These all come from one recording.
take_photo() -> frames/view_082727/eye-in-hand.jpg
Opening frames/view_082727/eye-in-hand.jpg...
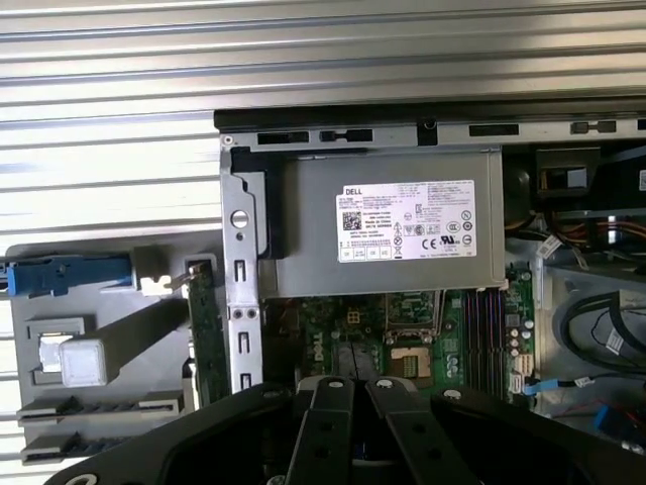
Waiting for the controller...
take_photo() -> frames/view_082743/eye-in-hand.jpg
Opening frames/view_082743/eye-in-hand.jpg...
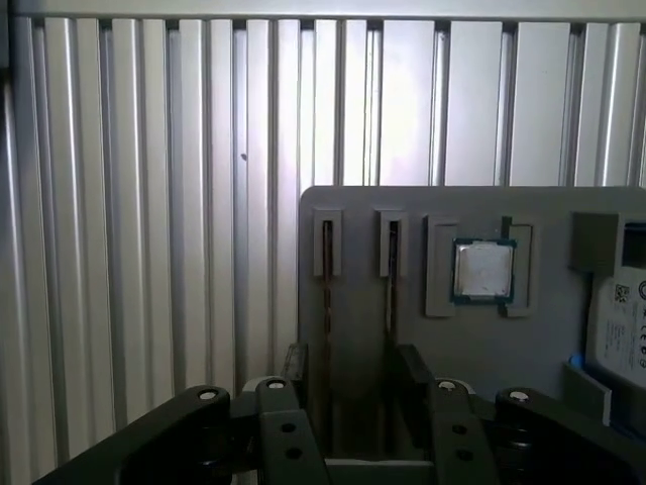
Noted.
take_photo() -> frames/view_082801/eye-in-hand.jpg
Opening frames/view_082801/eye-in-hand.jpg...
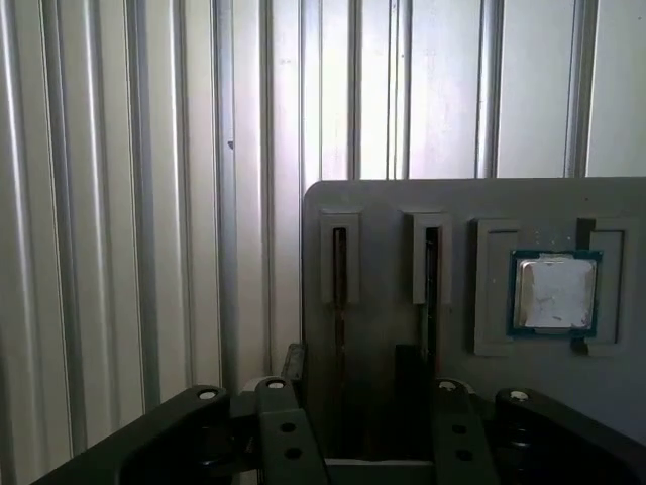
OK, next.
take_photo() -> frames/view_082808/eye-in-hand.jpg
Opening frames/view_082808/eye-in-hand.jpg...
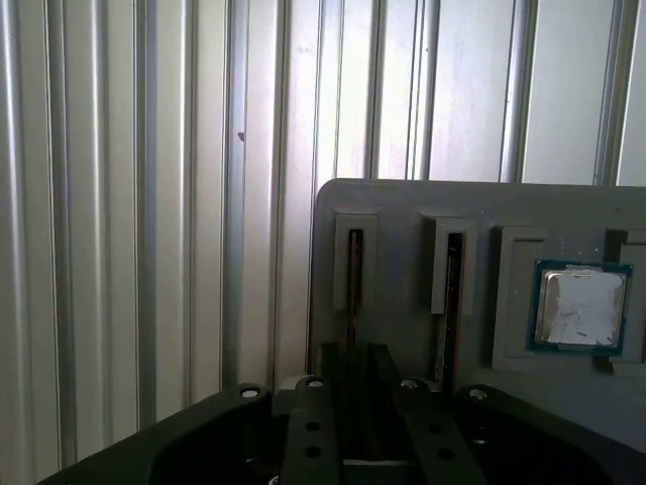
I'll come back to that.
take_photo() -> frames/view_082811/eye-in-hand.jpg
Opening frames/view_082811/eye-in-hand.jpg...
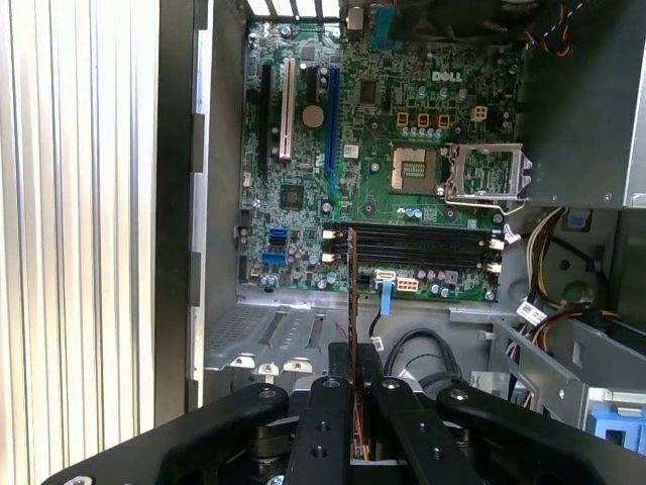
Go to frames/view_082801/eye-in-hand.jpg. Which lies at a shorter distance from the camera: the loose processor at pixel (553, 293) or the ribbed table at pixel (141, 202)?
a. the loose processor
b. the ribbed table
a
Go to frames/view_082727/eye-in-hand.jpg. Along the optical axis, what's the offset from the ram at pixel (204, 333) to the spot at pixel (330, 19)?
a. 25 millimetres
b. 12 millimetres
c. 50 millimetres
c
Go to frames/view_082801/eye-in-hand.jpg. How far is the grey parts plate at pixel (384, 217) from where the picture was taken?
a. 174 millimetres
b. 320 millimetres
a
